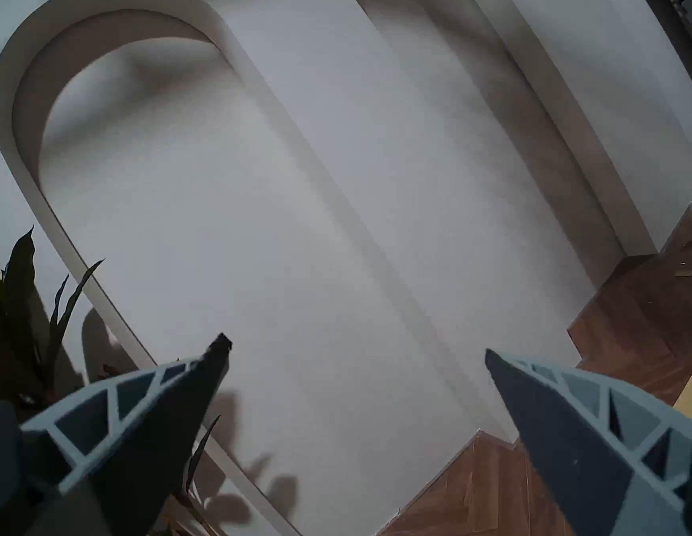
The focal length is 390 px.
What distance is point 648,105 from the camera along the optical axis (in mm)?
1878

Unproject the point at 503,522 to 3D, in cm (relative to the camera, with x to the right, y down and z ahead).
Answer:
(48.9, 80.9, 112.5)

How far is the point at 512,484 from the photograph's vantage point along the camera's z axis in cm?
123.9

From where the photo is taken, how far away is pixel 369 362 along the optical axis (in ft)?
4.803

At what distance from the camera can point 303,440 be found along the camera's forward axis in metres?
1.369

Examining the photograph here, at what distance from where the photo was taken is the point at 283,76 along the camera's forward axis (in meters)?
1.238

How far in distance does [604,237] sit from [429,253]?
124.0 cm

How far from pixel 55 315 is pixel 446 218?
121.5 cm

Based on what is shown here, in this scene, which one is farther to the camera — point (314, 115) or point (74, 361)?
point (314, 115)

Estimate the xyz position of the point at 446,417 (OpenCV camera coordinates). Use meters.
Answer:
(0.405, 0.614, 1.547)

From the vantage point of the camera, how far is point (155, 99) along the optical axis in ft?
4.204

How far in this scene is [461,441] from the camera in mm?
1561

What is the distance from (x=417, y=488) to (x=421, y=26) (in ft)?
6.578

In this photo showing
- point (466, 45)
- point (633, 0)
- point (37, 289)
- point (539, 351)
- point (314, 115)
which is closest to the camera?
point (37, 289)

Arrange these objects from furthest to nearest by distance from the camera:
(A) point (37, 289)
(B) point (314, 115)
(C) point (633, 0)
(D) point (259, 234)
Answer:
(C) point (633, 0) → (D) point (259, 234) → (B) point (314, 115) → (A) point (37, 289)

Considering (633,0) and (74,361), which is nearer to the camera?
(74,361)

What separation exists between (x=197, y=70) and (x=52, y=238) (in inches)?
29.98

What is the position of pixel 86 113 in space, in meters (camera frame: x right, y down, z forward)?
(-0.886, -0.515, 1.207)

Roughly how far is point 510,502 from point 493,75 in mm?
1825

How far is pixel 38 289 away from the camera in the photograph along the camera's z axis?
96.3 centimetres

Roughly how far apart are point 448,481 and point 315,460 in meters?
0.525

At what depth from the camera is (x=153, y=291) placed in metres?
1.253

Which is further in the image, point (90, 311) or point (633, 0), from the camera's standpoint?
point (633, 0)
